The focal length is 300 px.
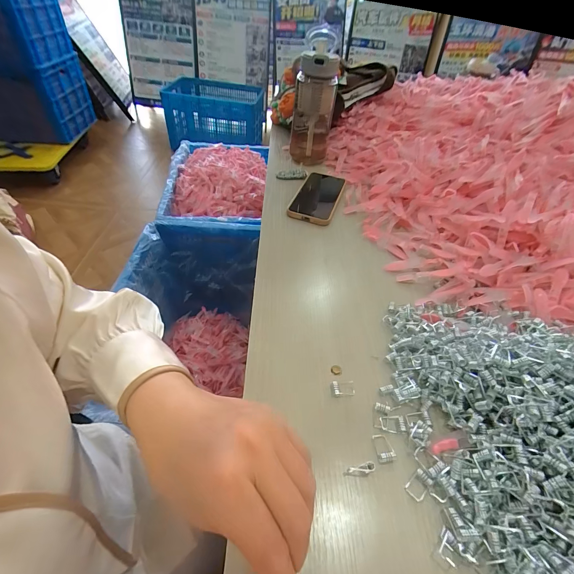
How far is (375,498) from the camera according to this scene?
0.24 meters

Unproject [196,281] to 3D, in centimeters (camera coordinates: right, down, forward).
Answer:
(-32.7, -2.1, 108.9)

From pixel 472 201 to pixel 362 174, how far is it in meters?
0.21

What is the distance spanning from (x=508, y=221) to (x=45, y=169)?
223.2cm

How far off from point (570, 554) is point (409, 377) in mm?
156

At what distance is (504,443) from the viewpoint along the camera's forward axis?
250 mm

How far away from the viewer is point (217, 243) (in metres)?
1.04

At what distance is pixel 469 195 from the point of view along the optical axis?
0.52m

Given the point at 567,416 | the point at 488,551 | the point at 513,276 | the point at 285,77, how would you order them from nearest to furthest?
the point at 488,551
the point at 567,416
the point at 513,276
the point at 285,77

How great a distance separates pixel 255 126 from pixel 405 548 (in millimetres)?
2255

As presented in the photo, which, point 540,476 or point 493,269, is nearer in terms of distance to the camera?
point 540,476

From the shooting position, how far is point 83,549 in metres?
0.21

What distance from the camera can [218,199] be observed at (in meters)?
1.14

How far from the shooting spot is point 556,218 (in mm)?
419

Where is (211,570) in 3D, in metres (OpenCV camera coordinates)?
(-0.097, 0.366, 0.388)

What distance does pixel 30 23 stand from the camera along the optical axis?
4.926ft

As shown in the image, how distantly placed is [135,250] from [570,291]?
94.8 cm

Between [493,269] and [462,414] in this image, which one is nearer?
[462,414]

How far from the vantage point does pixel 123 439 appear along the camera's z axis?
0.41 m

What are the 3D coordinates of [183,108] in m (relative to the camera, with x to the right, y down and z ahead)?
(-0.715, -1.232, 2.074)

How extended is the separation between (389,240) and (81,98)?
2351 mm

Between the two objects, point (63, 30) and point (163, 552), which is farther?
point (63, 30)

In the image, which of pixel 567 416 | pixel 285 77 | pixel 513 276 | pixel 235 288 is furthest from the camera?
pixel 235 288
